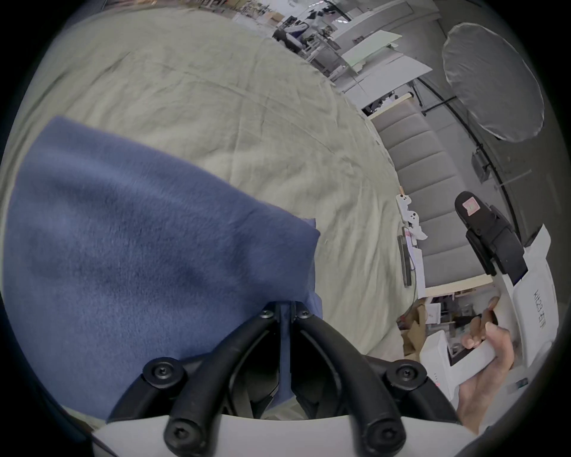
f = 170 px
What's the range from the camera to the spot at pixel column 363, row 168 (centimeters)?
40.5 centimeters
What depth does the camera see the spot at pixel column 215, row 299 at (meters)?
0.102 meters
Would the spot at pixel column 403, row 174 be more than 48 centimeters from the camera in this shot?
Yes
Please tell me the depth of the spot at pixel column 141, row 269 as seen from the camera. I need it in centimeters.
7.4 centimeters
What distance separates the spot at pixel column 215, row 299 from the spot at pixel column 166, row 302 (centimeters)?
3.3 centimeters
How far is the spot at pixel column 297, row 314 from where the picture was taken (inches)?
3.5 inches
